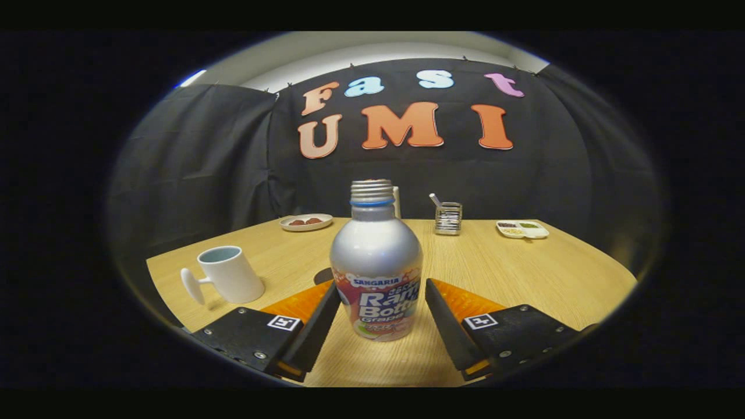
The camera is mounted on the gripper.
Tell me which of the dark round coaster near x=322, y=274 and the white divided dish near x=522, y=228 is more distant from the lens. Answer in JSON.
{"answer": "white divided dish"}
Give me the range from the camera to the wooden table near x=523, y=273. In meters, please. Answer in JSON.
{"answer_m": 0.261}
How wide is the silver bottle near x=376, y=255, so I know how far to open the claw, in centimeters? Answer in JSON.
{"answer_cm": 6.6}
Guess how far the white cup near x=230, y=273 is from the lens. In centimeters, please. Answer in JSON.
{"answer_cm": 19.6}
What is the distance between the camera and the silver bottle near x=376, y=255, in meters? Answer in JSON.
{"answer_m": 0.118}
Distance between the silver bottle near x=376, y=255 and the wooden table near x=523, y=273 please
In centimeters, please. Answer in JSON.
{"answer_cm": 32.0}
